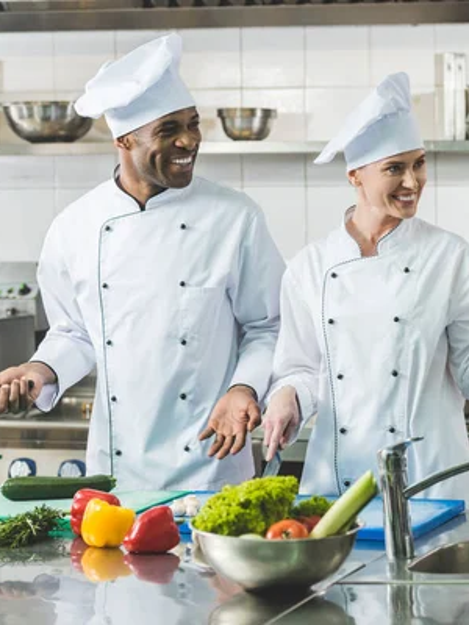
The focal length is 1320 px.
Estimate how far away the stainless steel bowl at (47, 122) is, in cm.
518.8
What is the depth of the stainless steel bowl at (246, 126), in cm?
507.0
